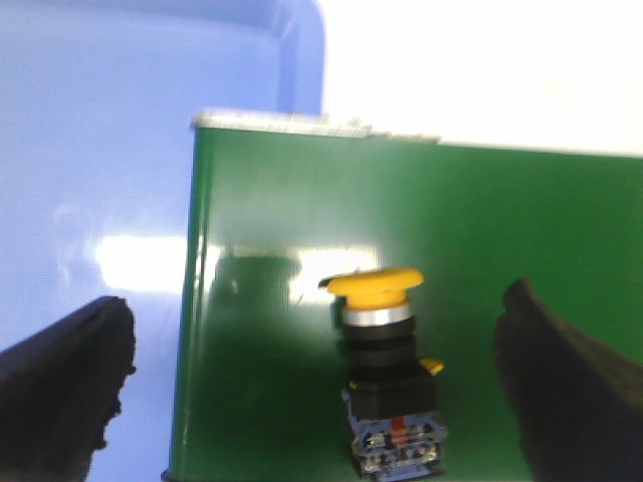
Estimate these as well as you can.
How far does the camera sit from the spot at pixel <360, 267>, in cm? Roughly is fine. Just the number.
22

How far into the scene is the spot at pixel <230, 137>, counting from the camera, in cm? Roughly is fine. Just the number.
21

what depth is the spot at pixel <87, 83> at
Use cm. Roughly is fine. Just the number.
27

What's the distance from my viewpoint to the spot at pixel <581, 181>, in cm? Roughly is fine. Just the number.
23

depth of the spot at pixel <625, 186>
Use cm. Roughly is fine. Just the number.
23

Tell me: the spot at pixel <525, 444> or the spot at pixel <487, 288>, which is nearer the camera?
spot at pixel <525, 444>

